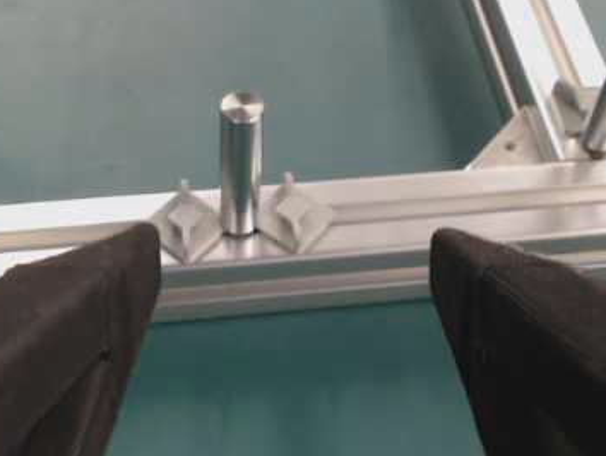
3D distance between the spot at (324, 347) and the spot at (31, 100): 6 inches
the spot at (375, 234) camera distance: 13 inches
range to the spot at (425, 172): 15 inches
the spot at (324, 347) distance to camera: 14 inches
